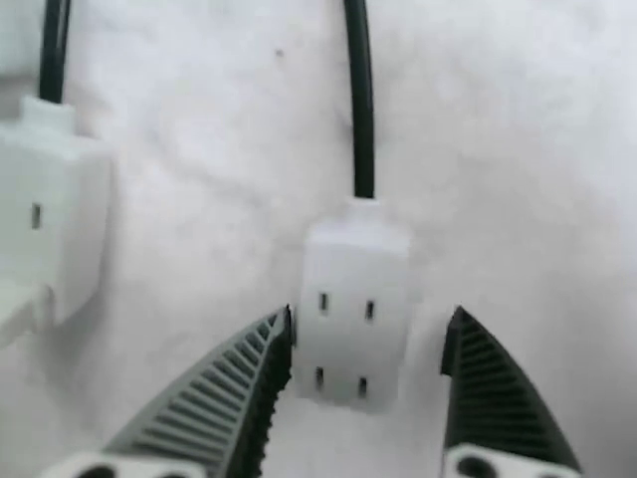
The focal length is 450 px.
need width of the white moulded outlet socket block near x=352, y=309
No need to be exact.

0.03 metres

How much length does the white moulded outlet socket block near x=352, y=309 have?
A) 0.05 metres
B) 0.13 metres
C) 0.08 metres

A

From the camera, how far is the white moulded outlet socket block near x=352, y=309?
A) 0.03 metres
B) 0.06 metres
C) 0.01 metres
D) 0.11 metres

D

